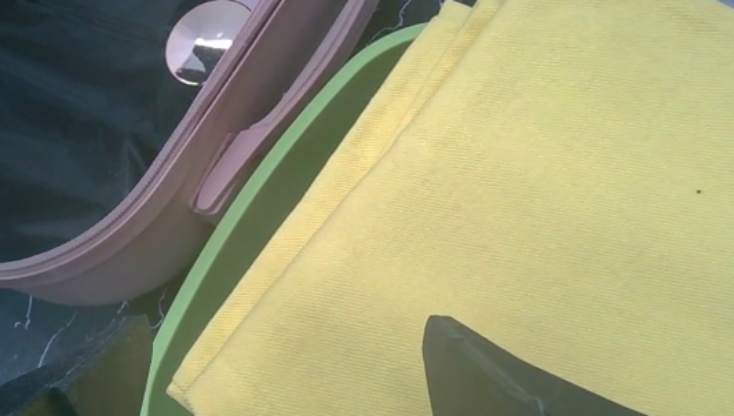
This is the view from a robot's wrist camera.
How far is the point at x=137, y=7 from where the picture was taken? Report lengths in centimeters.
About 43.0 cm.

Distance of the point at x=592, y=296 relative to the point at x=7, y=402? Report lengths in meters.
That's roughly 0.201 m.

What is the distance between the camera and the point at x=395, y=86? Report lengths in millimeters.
Close to 274 mm.

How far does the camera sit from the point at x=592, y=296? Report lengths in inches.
Maybe 9.0 in.

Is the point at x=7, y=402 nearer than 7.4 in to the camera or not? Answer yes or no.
Yes.

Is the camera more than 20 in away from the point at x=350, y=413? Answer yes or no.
No.

